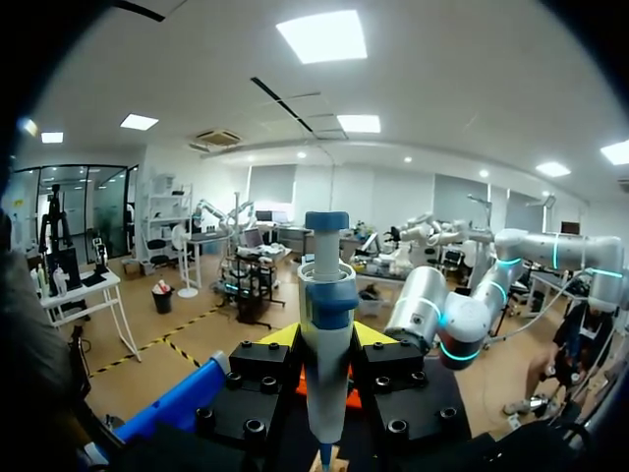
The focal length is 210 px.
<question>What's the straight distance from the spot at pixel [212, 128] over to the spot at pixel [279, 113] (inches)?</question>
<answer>About 52.1 inches</answer>
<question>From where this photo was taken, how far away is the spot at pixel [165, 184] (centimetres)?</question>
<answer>About 327.3 centimetres</answer>
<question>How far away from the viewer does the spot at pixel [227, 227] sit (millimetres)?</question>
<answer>About 2599 millimetres</answer>
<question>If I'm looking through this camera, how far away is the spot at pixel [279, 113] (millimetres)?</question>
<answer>About 2507 millimetres</answer>
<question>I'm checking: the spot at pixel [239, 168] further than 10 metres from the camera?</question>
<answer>No</answer>
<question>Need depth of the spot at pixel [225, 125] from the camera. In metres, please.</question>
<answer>About 2.767 metres</answer>
